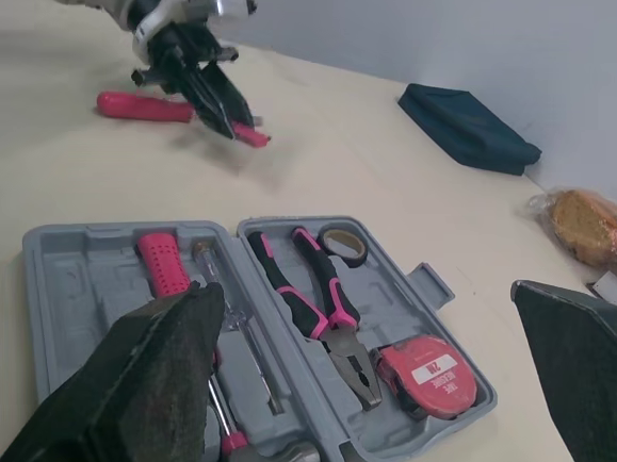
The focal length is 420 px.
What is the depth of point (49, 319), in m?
0.213
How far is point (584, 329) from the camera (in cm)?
7.2
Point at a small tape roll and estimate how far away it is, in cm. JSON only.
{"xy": [342, 243], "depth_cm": 37.3}
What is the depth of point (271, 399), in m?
0.231
